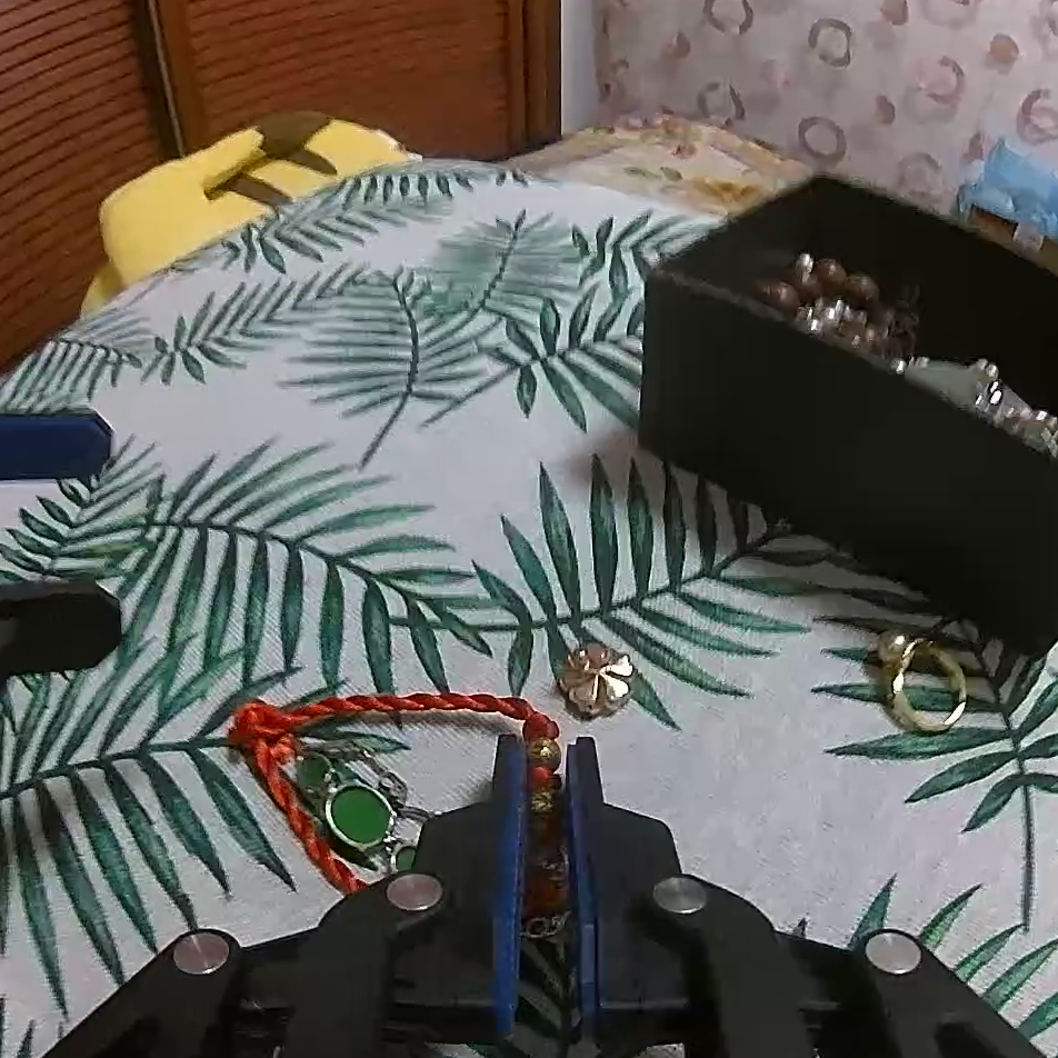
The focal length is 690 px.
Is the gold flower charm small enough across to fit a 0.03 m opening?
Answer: Yep
